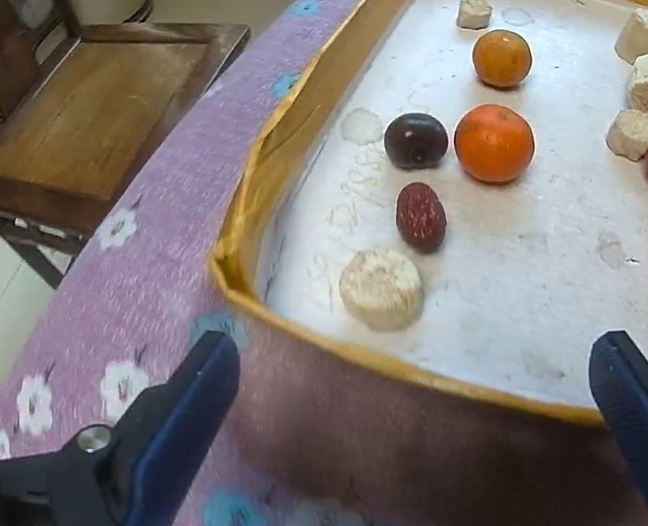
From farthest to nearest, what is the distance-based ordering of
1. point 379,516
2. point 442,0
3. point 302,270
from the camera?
point 442,0
point 302,270
point 379,516

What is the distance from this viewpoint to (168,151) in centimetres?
23.6

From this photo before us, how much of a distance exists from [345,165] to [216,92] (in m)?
0.090

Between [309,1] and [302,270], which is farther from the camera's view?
[309,1]

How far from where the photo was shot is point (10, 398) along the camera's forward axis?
0.572ft

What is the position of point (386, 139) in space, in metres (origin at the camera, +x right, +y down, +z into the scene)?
(0.027, -0.054, 0.213)

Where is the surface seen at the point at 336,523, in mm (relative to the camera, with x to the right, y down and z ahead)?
(1, 85, 146)

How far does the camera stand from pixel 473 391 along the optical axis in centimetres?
13.0

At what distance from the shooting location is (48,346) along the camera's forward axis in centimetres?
18.5

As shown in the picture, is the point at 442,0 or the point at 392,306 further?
the point at 442,0

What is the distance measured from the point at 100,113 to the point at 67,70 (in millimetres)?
178

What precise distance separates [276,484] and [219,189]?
12.2 centimetres

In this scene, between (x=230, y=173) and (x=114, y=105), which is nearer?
(x=230, y=173)

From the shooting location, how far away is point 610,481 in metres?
0.139

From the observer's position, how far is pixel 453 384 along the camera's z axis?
13.1cm

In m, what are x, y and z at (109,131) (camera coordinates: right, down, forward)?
(-0.321, -0.179, 0.662)

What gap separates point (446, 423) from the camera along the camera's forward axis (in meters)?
0.159

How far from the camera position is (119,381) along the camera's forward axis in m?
0.175

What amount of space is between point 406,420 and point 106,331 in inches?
4.73

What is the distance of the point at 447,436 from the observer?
15.7 centimetres

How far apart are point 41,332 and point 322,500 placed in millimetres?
134

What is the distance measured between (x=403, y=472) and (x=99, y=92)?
2.505 feet

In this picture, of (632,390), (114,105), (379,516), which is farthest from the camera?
(114,105)
